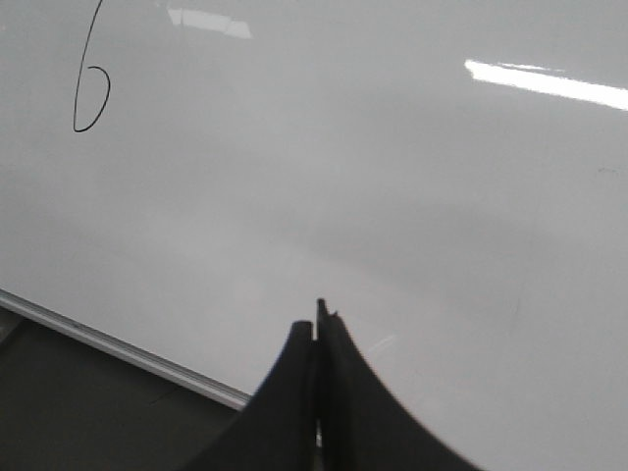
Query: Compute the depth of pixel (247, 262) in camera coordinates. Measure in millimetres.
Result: 379 mm
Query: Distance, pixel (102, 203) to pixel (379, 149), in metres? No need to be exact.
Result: 0.25 m
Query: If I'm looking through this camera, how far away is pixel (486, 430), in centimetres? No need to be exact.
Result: 34 cm
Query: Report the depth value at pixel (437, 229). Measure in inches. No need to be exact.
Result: 13 in
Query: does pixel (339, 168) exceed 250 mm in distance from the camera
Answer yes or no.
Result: yes
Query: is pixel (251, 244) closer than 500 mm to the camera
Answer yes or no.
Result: yes
